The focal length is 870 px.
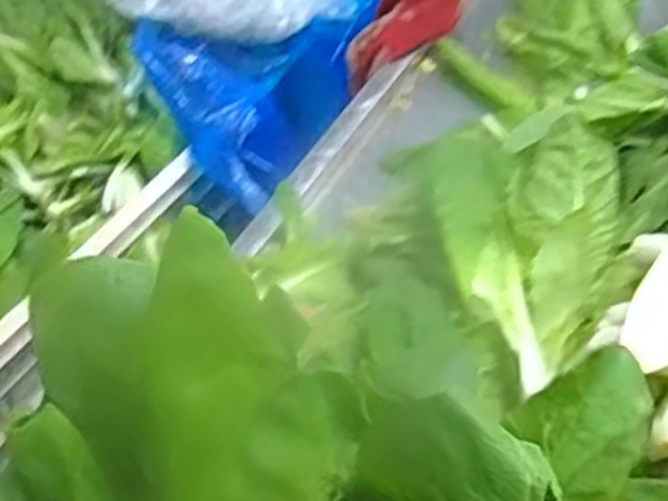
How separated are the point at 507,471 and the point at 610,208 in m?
0.39

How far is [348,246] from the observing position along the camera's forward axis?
0.60 meters

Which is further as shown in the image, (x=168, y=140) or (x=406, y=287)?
(x=168, y=140)

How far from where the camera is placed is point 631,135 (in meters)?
0.60

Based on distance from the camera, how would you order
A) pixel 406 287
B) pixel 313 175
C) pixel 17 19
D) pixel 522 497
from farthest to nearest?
1. pixel 17 19
2. pixel 313 175
3. pixel 406 287
4. pixel 522 497

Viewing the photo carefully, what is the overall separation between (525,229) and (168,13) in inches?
20.52

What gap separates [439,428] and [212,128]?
65.6 cm

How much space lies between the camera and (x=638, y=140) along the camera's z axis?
59.5 centimetres

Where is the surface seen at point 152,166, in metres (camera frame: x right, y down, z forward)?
(-0.179, -0.084, 0.881)

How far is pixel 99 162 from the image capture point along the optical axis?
0.89 metres

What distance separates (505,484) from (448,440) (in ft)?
0.05

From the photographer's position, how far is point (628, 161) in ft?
1.95

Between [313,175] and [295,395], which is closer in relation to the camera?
[295,395]

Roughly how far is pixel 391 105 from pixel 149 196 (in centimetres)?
25.3

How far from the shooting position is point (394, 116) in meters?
0.72

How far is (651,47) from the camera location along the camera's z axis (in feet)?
1.81

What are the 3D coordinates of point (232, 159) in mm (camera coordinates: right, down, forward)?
(-93, -85, 812)

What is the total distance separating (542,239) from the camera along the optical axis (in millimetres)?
545

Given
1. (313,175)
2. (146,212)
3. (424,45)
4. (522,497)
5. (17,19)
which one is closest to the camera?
(522,497)

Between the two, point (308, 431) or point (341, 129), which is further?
point (341, 129)

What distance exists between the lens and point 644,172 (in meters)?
0.58

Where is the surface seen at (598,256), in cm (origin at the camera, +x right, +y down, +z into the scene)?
(17.0, 0.4, 54.3)

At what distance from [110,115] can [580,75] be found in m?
0.50
